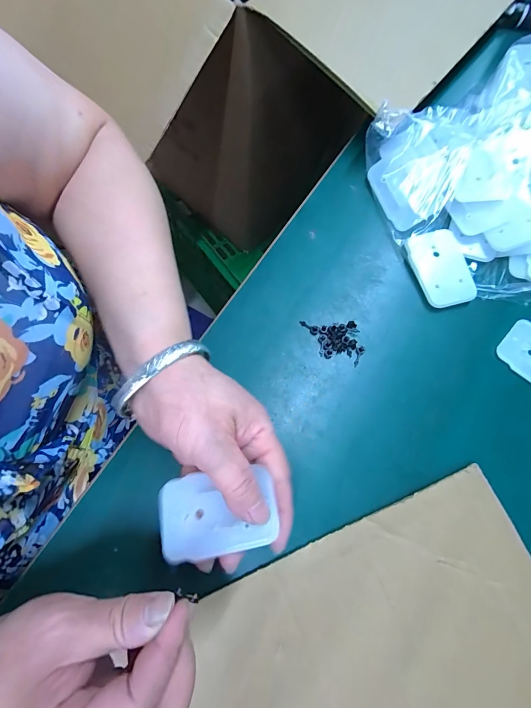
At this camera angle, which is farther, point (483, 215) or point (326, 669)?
point (483, 215)

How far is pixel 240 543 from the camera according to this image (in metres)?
0.191

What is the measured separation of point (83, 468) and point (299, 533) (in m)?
0.174

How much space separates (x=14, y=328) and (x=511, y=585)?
34.2cm

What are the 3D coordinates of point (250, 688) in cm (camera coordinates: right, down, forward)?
(-1.0, 21.2, 21.5)

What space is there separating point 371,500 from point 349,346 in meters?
0.117

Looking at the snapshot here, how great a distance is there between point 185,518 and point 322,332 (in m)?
0.169

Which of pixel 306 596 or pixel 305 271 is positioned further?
pixel 305 271

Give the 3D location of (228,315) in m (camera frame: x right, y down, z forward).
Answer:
(-0.031, -0.033, 0.289)

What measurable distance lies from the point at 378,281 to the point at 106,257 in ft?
0.708

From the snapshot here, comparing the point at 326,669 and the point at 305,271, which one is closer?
the point at 326,669

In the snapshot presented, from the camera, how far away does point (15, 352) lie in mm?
177

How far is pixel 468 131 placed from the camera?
28.5 cm

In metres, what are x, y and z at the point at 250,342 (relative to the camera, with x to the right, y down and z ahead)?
(-0.012, -0.009, 0.282)

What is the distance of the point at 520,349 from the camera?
0.275 m

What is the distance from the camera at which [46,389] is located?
197 millimetres

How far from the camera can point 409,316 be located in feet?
0.954

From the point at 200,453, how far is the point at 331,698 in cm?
18.4

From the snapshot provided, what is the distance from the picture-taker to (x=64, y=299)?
0.689 feet

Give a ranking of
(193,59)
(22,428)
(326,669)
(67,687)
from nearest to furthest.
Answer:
(67,687), (22,428), (326,669), (193,59)

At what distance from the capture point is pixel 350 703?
0.696 feet

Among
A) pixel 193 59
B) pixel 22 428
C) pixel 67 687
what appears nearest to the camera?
pixel 67 687

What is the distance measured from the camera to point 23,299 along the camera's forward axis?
18.4cm
